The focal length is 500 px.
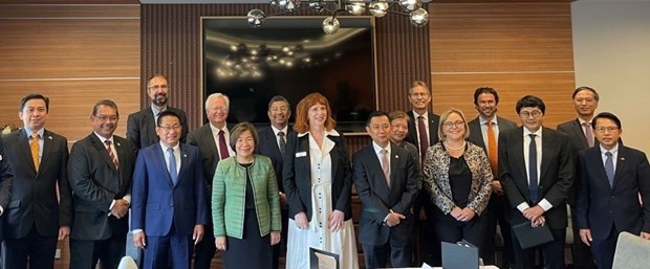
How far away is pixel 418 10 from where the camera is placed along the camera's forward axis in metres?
3.26

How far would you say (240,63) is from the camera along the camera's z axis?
18.5 ft

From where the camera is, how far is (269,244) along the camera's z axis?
3400 mm

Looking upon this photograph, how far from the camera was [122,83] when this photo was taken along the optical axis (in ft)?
18.2

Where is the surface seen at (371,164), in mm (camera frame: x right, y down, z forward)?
(331, 216, 3541)

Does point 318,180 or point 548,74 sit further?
point 548,74

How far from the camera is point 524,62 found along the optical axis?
232 inches

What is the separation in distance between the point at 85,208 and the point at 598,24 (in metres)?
5.86

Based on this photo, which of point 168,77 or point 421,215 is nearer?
point 421,215

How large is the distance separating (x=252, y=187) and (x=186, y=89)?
271 cm

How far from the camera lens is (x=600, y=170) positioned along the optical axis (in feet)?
12.0

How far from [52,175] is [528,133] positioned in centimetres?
352

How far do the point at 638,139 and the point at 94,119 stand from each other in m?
5.91

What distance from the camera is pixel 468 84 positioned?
19.1ft

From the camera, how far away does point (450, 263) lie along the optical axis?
2.03m

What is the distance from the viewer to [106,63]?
5547 millimetres

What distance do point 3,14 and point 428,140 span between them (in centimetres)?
479

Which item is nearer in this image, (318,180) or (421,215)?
(318,180)

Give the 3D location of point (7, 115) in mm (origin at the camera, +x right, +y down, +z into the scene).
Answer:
(-3461, -206, 5441)

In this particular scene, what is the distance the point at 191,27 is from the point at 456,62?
10.1 feet

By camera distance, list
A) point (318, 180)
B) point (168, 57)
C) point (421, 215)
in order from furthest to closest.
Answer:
point (168, 57) → point (421, 215) → point (318, 180)

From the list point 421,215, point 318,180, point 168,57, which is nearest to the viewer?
point 318,180

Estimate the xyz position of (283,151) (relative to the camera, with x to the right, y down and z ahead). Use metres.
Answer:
(-0.33, 0.13, 3.92)
